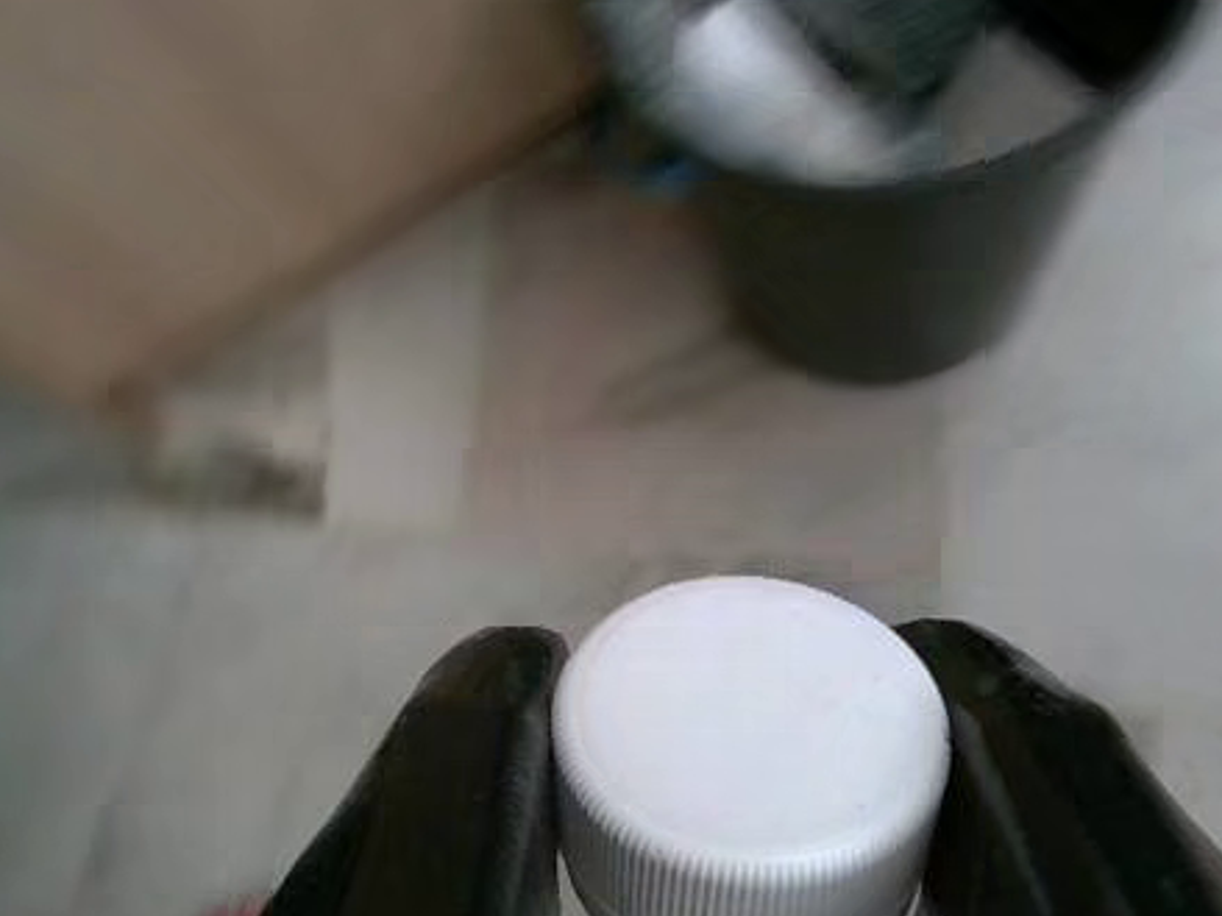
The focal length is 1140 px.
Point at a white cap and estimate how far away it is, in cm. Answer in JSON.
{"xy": [750, 733], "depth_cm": 8.2}
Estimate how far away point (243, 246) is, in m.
0.791
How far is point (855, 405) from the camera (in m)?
0.802
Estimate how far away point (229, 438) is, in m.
0.886
